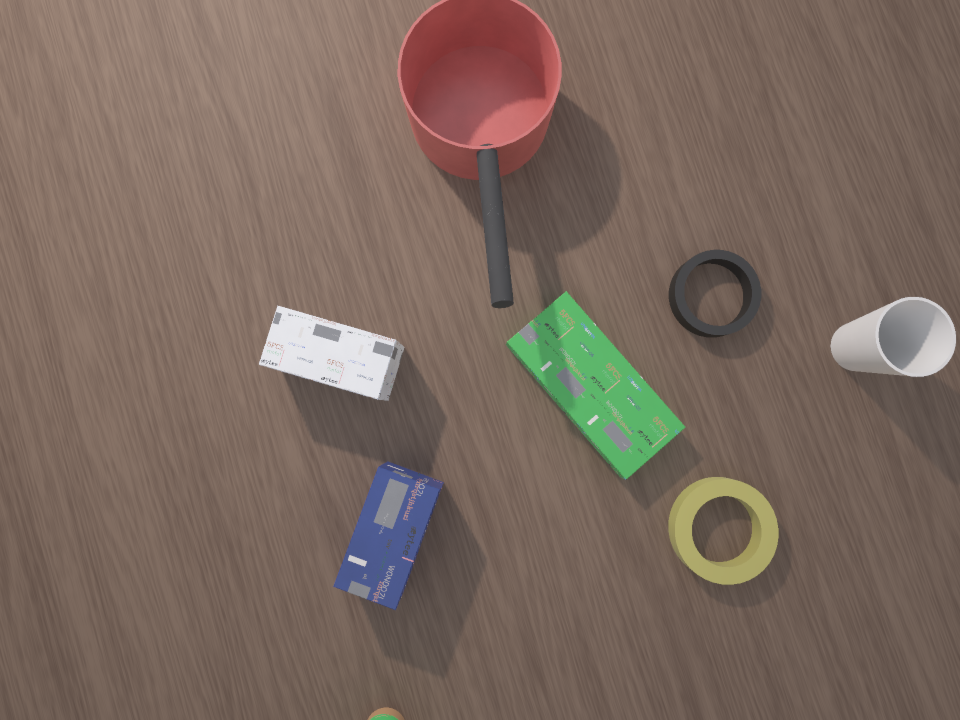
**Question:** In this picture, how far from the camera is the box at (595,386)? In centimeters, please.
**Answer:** About 70.0cm

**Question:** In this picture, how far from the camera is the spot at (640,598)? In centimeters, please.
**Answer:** About 71.3cm

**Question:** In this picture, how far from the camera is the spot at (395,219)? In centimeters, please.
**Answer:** About 74.8cm

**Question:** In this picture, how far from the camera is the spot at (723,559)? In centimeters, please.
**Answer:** About 71.7cm

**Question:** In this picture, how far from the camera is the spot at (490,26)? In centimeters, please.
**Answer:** About 72.2cm

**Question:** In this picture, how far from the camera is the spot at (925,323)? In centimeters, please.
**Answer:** About 66.1cm

